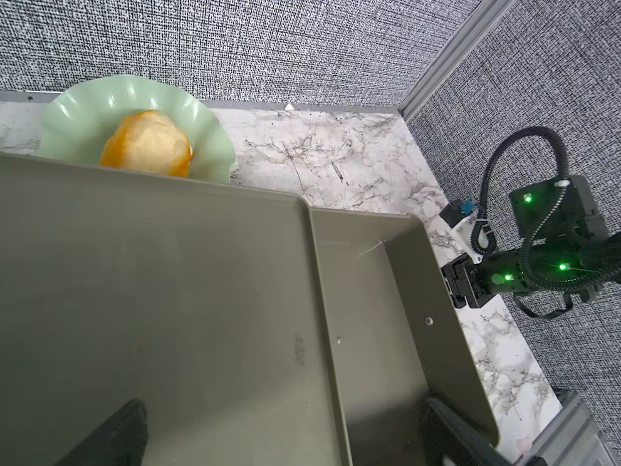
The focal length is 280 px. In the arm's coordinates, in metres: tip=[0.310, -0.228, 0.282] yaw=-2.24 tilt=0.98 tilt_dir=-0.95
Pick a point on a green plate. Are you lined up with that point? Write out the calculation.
Green plate: at (82, 117)
Where the gripper would land if lowered vertically: (230, 406)
Gap right in the image ≈ -0.173 m
Gap up in the image ≈ 0.304 m
Image right, in the arm's axes = (cos(yaw), sin(yaw)) = (cos(-2.24), sin(-2.24)) = (-0.620, -0.784)
Image up, in the arm's axes = (-sin(yaw), cos(yaw)) = (0.784, -0.620)
Move = gap right × image right + gap up × image up = -0.173 × (-0.620, -0.784) + 0.304 × (0.784, -0.620) = (0.346, -0.053) m
Goal = tip + move = (0.310, -0.228) + (0.346, -0.053) = (0.656, -0.281) m
Length of the move = √(0.346² + (-0.053)²) = 0.350 m
Lined up (within 0.02 m)? 0.350 ≥ 0.02, so no
